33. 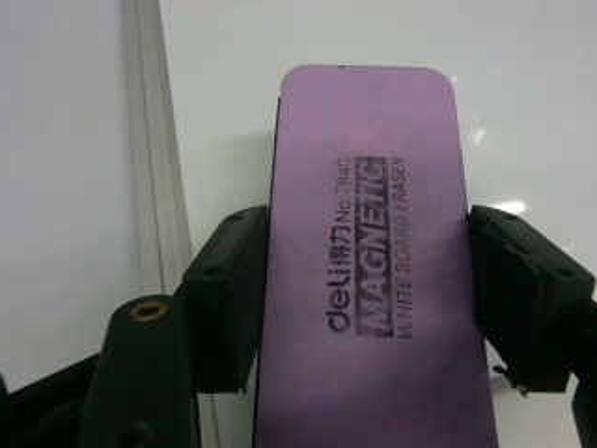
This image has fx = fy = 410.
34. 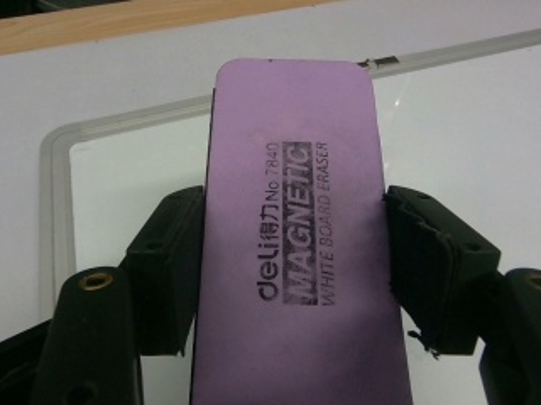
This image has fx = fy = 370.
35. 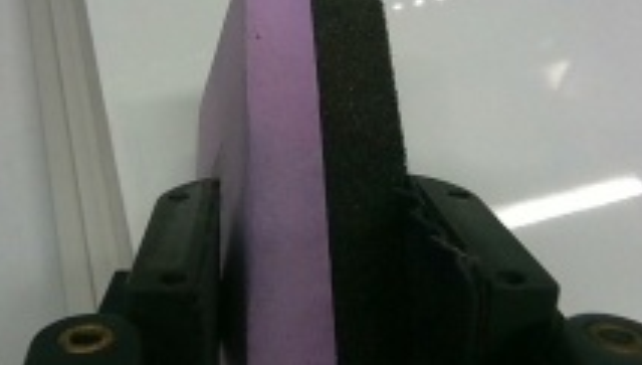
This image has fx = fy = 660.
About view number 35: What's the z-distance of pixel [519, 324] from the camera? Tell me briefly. It's 74mm away.
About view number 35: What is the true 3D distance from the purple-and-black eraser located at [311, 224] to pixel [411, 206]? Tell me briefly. About 15mm apart.
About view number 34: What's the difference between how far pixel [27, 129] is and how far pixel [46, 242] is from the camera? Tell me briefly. Depth difference is 49mm.
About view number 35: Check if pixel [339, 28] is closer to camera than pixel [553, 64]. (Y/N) Y
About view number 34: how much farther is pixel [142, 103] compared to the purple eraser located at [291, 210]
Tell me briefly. Around 177mm, I think.
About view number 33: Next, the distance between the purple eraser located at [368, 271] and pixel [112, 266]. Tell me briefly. Somewhere around 107mm.
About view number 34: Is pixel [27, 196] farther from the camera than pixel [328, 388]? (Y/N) Y
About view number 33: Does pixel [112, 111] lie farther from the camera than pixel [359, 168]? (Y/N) Y
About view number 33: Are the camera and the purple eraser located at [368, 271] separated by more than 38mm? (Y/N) Y
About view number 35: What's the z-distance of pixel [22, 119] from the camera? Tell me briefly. I'd say 183mm.
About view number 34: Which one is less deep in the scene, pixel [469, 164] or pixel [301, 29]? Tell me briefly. Pixel [469, 164] is closer to the camera.
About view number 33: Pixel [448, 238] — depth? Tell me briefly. That's 88mm.
